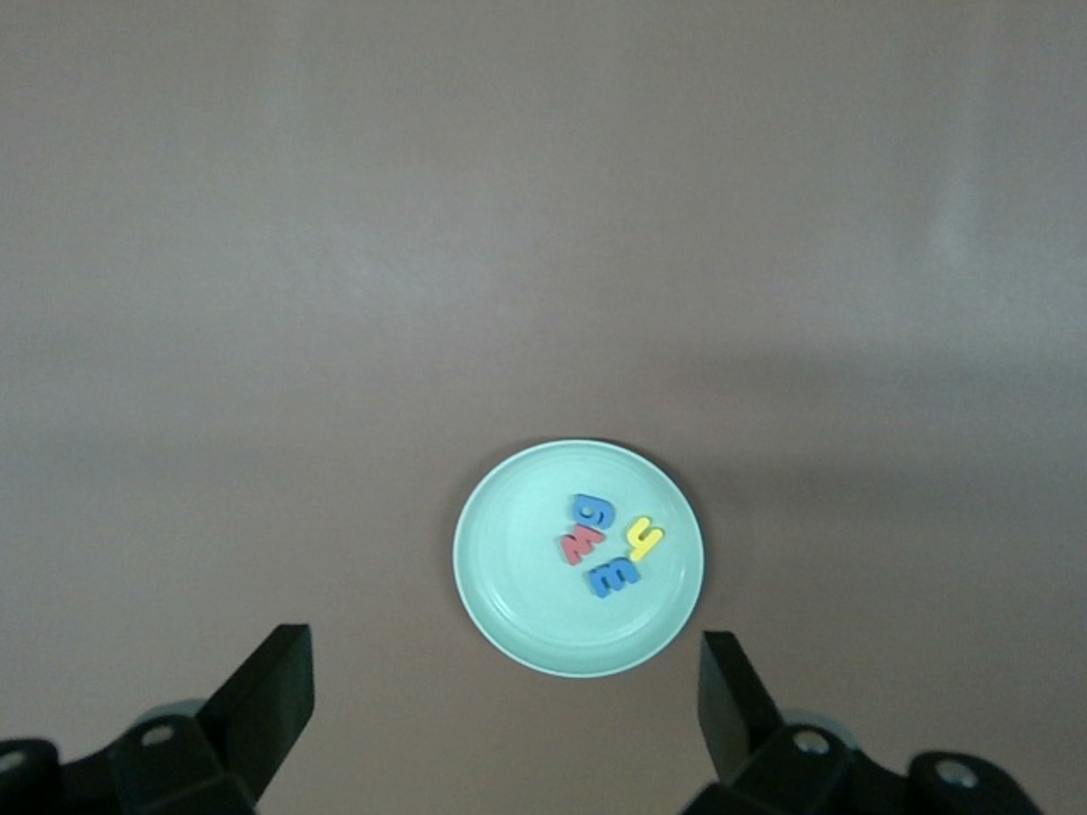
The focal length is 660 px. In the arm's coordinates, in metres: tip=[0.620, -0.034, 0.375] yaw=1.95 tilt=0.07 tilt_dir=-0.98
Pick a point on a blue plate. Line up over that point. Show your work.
Blue plate: at (568, 620)
Spot straight below the gripper: (567, 446)
Offset right in the picture ≈ -0.002 m
Offset up in the picture ≈ -0.152 m
Picture right, in the arm's axes = (cos(yaw), sin(yaw)) = (cos(1.95), sin(1.95)) = (-0.370, 0.929)
Picture up, in the arm's axes = (-sin(yaw), cos(yaw)) = (-0.929, -0.370)
Move = offset right * picture right + offset up * picture up = -0.002 * (-0.370, 0.929) + (-0.152) * (-0.929, -0.370) = (0.142, 0.054) m
New position = tip + move = (0.620, -0.034) + (0.142, 0.054) = (0.762, 0.020) m
Length of the move = sqrt(0.142^2 + 0.054^2) = 0.152 m
Lined up to begin with (within 0.02 m)? 0.152 >= 0.02, so no
